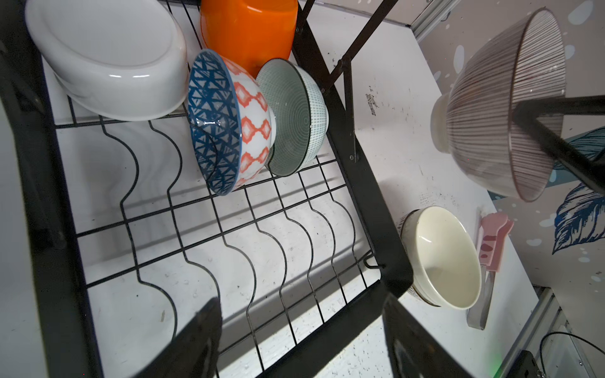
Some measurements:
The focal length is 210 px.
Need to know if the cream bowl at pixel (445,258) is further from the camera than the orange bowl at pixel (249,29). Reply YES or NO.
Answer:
YES
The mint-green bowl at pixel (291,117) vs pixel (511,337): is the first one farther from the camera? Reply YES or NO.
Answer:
NO
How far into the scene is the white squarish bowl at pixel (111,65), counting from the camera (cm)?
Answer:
about 16.2 cm
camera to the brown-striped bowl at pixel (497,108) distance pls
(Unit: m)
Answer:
about 0.135 m
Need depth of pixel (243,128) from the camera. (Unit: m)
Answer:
about 0.153 m
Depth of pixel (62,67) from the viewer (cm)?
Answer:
about 15.5 cm
